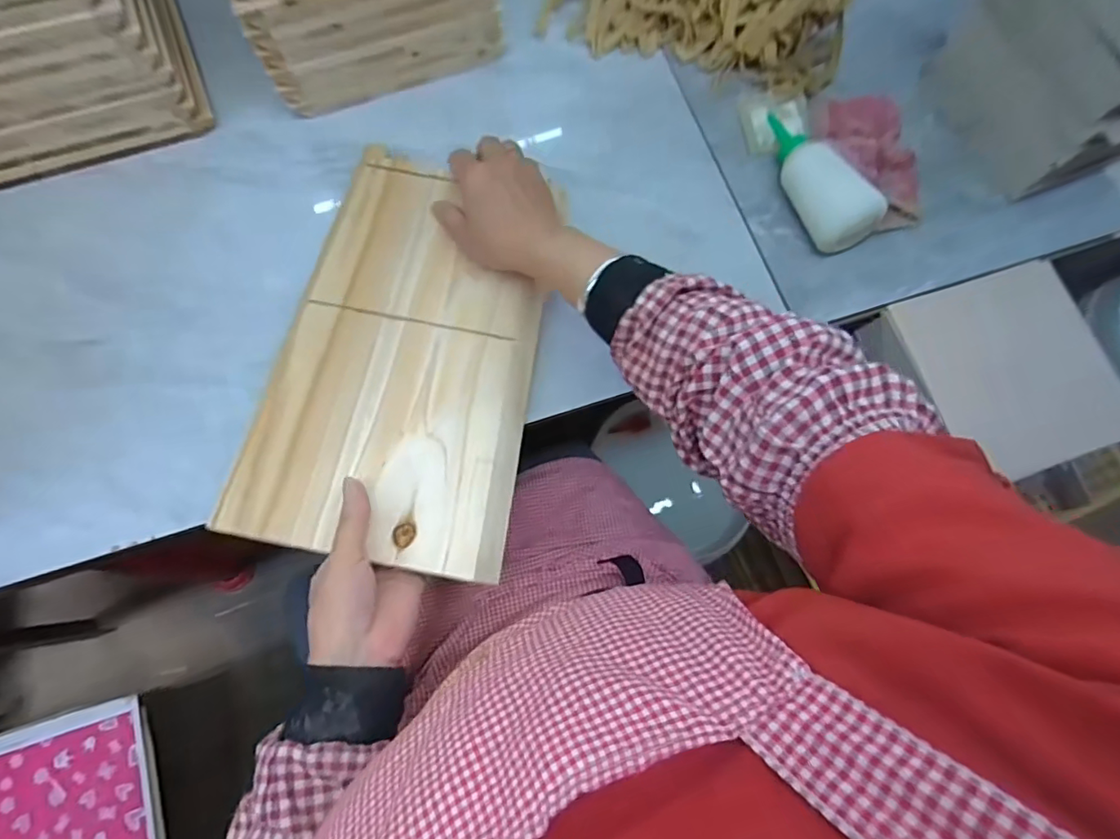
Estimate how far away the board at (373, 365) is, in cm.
47.2
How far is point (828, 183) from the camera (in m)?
0.504
